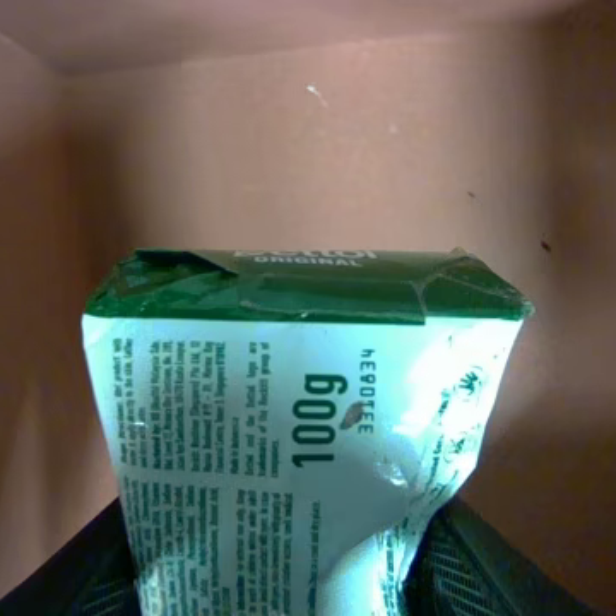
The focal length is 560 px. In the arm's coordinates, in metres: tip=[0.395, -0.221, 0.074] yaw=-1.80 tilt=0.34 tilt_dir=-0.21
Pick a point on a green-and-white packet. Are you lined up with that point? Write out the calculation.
Green-and-white packet: at (308, 426)
Where the gripper would land: (286, 505)
Gap right in the picture ≈ 0.003 m
Gap up in the picture ≈ 0.022 m
Picture right, in the arm's axes = (cos(yaw), sin(yaw)) = (cos(-1.80), sin(-1.80)) = (-0.227, -0.974)
Picture up, in the arm's axes = (-sin(yaw), cos(yaw)) = (0.974, -0.227)
Move = gap right × picture right + gap up × picture up = 0.003 × (-0.227, -0.974) + 0.022 × (0.974, -0.227) = (0.021, -0.008) m
Target = tip + move = (0.395, -0.221) + (0.021, -0.008) = (0.416, -0.229) m
Length of the move = √(0.021² + (-0.008)²) = 0.022 m
Lined up (within 0.02 m)? 0.022 ≥ 0.02, so no
